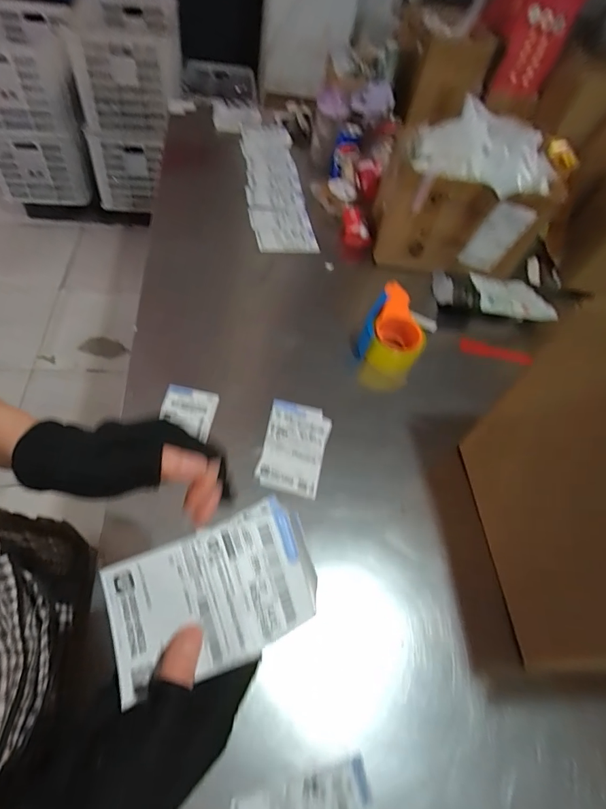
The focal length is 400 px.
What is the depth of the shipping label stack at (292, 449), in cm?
58.5
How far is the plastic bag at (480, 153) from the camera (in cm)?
71.0
